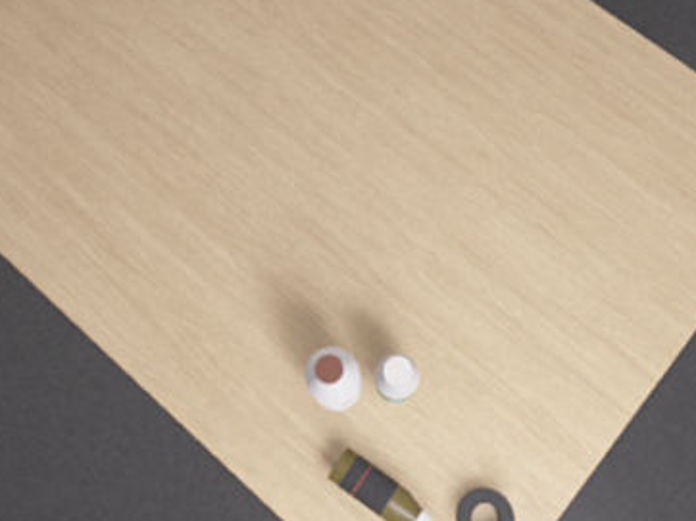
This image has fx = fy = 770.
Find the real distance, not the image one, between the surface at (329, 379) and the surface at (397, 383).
75 mm.
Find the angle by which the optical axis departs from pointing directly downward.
15 deg.
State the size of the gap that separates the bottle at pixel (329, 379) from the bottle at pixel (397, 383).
17 mm.
